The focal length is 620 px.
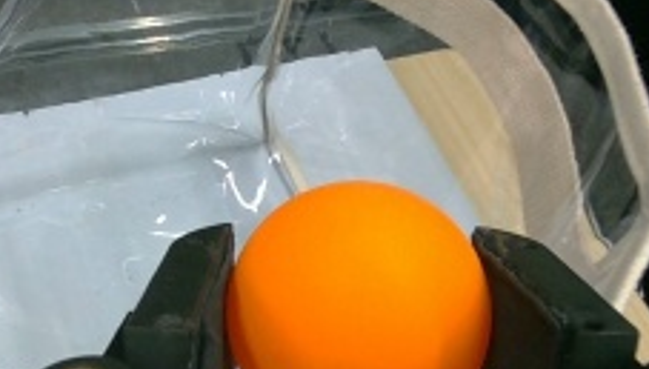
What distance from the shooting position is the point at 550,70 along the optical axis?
231mm

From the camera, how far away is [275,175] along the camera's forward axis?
0.38m

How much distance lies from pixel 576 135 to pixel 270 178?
0.683 ft

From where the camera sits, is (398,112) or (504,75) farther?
(398,112)

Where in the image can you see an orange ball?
(355,313)

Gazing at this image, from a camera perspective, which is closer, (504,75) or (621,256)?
(621,256)

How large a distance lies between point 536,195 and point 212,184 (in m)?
0.21

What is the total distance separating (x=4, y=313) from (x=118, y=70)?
14.8 centimetres

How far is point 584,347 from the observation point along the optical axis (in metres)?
0.07

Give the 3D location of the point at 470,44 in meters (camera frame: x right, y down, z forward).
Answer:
(0.058, -0.055, 0.255)

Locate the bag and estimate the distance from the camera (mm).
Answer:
[52,224], 332 mm

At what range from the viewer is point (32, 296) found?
0.31 meters

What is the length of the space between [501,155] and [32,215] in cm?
31.0

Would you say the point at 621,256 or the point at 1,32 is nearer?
the point at 621,256

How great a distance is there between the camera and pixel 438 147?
17.22 inches

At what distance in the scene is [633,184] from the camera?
16.8 cm

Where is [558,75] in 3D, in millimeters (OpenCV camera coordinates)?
(82, -38, 226)

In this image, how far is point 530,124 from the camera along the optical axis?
0.23 m

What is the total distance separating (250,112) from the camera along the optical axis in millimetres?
403
